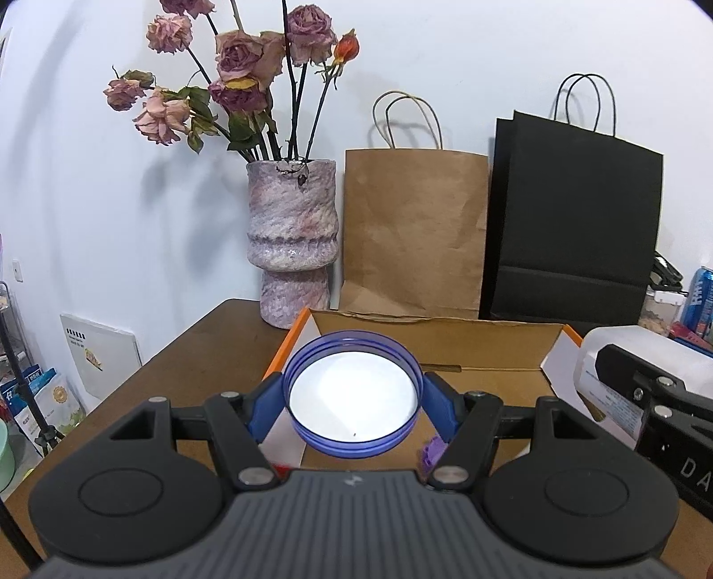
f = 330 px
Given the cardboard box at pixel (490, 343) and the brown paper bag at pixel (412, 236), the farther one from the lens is the brown paper bag.
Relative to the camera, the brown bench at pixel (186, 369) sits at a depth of 0.376 m.
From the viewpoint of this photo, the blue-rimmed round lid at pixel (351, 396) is 0.141 m away.
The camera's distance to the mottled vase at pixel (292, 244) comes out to 0.427 m.
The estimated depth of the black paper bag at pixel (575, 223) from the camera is 0.356 m.
